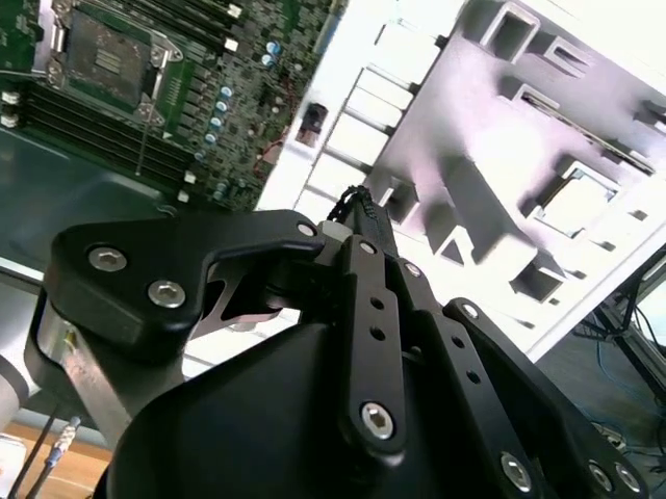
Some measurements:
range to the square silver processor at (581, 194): 0.359 meters
